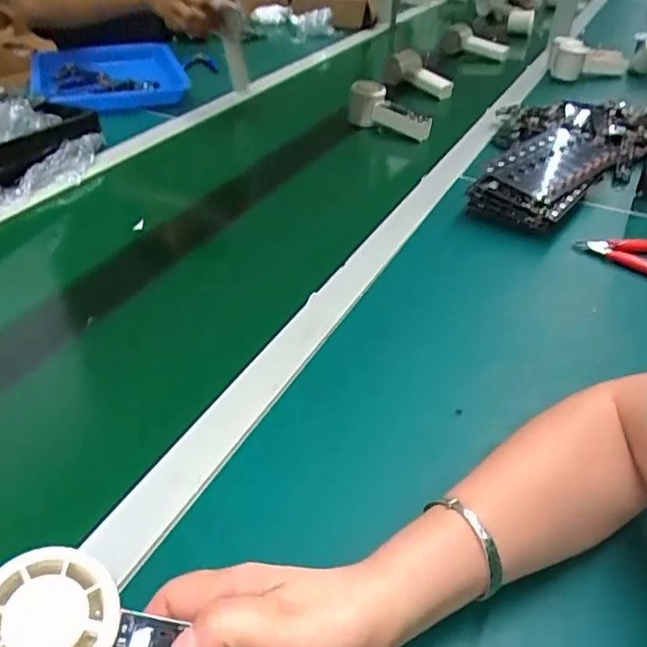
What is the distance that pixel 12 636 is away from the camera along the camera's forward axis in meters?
0.236

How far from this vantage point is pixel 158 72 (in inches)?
51.81

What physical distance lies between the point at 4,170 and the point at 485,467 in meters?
0.728

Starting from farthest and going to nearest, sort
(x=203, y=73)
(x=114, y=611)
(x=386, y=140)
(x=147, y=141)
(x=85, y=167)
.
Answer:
(x=147, y=141), (x=203, y=73), (x=386, y=140), (x=85, y=167), (x=114, y=611)

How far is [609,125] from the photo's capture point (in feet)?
2.857

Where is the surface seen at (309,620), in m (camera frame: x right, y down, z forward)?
(-0.006, 0.133, 0.261)

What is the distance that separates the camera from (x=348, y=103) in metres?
0.969

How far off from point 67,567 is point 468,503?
209mm

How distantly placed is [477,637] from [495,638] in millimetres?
10

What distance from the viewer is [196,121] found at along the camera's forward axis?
1282 mm

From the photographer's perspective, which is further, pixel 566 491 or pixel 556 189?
pixel 556 189

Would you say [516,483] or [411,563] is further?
[516,483]

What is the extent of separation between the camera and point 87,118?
2.774 feet

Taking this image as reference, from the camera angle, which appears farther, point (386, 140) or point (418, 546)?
point (386, 140)

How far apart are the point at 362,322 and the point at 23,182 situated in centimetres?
51.3

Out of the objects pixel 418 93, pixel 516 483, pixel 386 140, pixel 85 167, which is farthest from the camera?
pixel 418 93

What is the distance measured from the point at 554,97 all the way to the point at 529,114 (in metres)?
0.487

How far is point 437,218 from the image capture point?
70.4cm

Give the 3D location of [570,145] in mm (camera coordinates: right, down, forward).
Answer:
(338, -244, 798)

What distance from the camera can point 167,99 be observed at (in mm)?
1123

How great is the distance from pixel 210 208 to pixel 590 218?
735 mm

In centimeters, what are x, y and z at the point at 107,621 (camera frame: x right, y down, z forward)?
(-9.4, 13.0, 25.3)

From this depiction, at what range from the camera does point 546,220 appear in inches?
26.39
